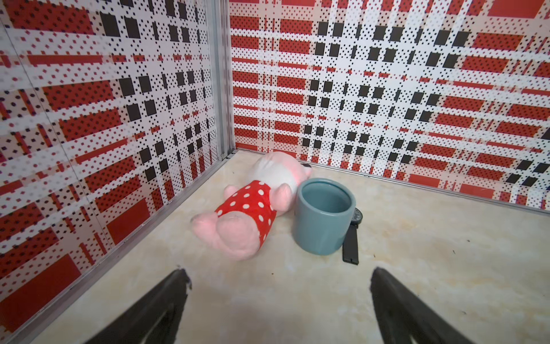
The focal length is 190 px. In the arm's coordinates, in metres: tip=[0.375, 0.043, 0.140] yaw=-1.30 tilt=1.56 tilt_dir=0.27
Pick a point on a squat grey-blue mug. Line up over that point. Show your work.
Squat grey-blue mug: at (325, 201)
Where the gripper would land: below the picture
Gap right in the picture ~ 0.079 m
Gap up in the picture ~ 0.179 m
Picture right, in the arm's axes = (cos(yaw), sin(yaw)) = (cos(-1.30), sin(-1.30)) = (0.267, -0.964)
Picture up, in the arm's axes = (-sin(yaw), cos(yaw)) = (0.964, 0.267)
Move = gap right * picture right + gap up * picture up = 0.079 * (0.267, -0.964) + 0.179 * (0.964, 0.267) = (0.194, -0.028) m
Target = tip + move = (0.375, 0.043) + (0.194, -0.028) = (0.569, 0.015) m
Distance to move = sqrt(0.194**2 + (-0.028)**2) = 0.196 m
Lined up before moving (within 0.02 m)? 0.196 >= 0.02, so no
